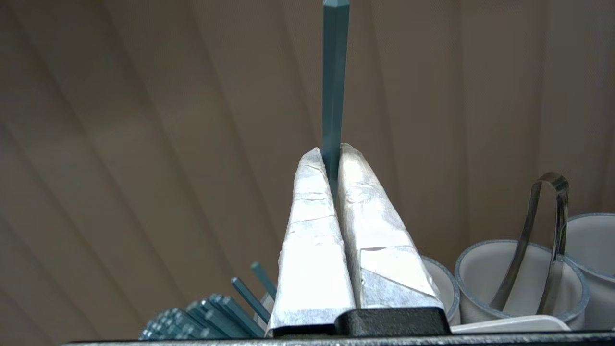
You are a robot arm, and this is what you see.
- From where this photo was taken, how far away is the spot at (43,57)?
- 27.5 centimetres
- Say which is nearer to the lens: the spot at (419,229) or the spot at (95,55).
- the spot at (95,55)
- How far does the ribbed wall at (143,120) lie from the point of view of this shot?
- 30.4 centimetres
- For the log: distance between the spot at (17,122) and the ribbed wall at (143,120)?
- 12.5 centimetres
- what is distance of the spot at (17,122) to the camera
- 30.2 centimetres
